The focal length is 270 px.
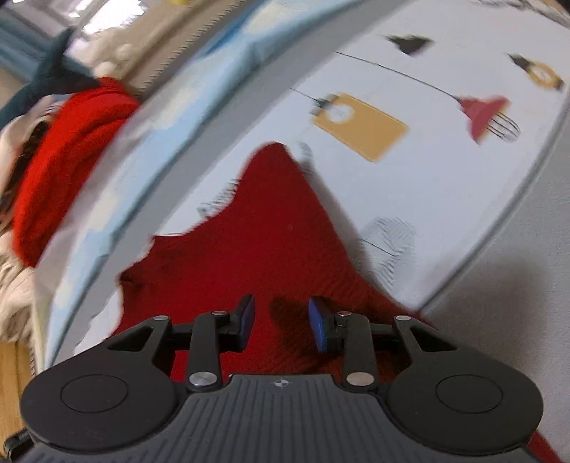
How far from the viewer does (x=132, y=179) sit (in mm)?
513

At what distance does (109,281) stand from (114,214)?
0.151 m

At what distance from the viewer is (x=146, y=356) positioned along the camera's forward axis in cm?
6.3

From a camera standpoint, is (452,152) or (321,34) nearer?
(452,152)

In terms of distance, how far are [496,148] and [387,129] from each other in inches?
4.76

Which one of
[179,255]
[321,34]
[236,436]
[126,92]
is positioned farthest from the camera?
[126,92]

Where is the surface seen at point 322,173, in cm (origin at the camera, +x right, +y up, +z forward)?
(4.3, 7.2, 27.7)

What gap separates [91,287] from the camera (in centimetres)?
51.1

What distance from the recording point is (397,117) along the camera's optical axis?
251 millimetres

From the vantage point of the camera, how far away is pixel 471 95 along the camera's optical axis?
20.9 centimetres

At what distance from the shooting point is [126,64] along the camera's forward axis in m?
0.769

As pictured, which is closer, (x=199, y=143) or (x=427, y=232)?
(x=427, y=232)

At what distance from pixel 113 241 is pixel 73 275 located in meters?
0.224

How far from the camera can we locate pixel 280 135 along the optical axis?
0.333 meters

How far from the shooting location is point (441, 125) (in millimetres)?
220

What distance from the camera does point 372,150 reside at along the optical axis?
0.835 feet

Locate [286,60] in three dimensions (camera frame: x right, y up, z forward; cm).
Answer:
(0.6, 32.3, 40.0)

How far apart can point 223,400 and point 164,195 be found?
1.492 ft

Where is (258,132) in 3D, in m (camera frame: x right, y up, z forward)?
(-0.035, 0.155, 0.359)

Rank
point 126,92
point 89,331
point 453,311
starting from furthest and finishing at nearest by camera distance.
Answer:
point 126,92
point 89,331
point 453,311

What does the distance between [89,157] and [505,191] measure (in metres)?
0.766

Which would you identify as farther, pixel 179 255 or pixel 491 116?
pixel 179 255

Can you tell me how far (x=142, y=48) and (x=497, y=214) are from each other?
120.7 centimetres
